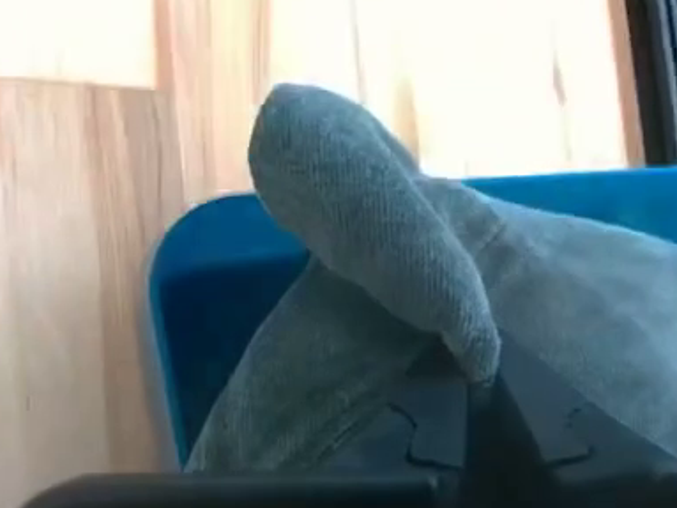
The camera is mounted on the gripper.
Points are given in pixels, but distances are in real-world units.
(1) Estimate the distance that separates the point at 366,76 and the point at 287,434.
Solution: 156 mm
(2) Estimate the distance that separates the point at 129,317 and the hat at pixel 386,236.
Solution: 107 mm
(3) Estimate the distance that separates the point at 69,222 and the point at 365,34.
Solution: 125 mm
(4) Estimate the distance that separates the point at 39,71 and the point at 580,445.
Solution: 171 mm
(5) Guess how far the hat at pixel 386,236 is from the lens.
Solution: 94 mm
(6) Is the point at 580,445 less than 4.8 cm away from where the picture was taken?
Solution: no
